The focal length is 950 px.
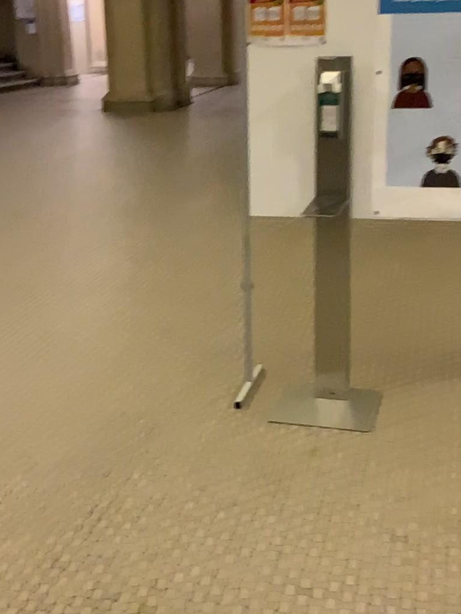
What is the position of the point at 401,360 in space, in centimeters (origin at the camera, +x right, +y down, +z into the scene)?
(75, 23, 413)

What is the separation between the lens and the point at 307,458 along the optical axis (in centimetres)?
330

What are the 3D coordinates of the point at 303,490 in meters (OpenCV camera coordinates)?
(0.24, 0.60, 3.10)

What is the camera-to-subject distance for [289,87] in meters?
3.53

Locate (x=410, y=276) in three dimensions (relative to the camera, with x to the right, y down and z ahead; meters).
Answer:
(0.94, -0.16, 4.95)

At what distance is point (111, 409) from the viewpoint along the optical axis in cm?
372

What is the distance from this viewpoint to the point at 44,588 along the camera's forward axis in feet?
8.50

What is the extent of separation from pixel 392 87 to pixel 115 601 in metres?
2.03

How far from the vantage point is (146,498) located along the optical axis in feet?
10.1

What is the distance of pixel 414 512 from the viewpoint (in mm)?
2938

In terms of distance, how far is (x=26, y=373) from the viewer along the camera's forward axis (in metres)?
4.09

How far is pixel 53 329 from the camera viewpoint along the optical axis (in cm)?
460

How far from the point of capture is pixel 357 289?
191 inches
